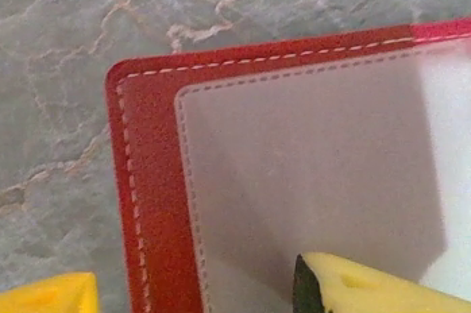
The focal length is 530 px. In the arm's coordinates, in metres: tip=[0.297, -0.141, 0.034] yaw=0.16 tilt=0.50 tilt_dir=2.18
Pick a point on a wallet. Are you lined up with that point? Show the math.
Wallet: pixel (447, 155)
Where the gripper would land: (217, 248)
Error right in the picture ≈ 0.044 m
Error up in the picture ≈ 0.021 m
Picture right, in the arm's axes = (cos(yaw), sin(yaw)) = (cos(0.16), sin(0.16)) = (0.987, 0.159)
Picture up, in the arm's axes = (-sin(yaw), cos(yaw)) = (-0.159, 0.987)
Move = error right × picture right + error up × picture up = 0.044 × (0.987, 0.159) + 0.021 × (-0.159, 0.987) = (0.040, 0.028) m
Goal = tip + move = (0.297, -0.141) + (0.040, 0.028) = (0.337, -0.113) m
Length of the move = √(0.040² + 0.028²) = 0.049 m
Lined up (within 0.02 m)? 0.049 ≥ 0.02, so no
